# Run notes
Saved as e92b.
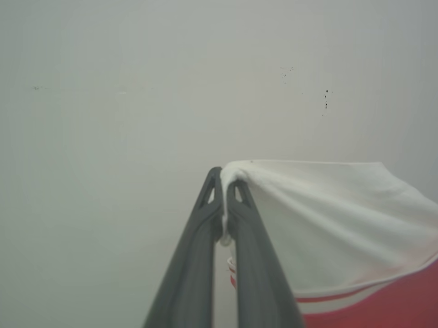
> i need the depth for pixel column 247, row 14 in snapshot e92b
14.9 inches.
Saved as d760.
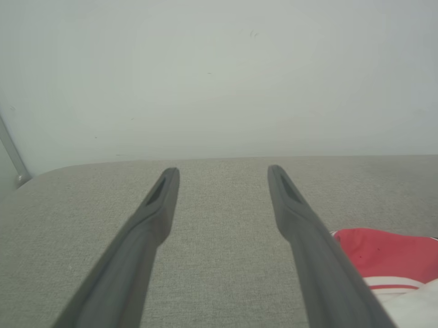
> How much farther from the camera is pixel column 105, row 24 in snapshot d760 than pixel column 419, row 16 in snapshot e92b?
4.7 inches.
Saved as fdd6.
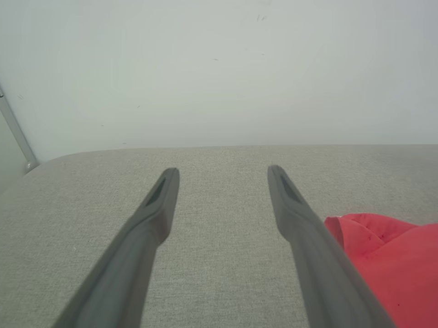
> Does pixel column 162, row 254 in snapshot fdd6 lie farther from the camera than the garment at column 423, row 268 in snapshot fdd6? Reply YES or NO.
YES.
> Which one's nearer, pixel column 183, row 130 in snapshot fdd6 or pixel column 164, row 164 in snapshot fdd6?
Pixel column 164, row 164 in snapshot fdd6.
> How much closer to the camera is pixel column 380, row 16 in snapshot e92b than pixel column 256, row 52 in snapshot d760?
6.0 inches.
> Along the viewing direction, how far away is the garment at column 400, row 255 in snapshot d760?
9.8 inches.
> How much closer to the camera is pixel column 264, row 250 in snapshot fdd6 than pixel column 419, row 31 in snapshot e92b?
5.3 inches.
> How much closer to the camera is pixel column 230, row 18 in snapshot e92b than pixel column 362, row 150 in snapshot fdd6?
3.3 inches.
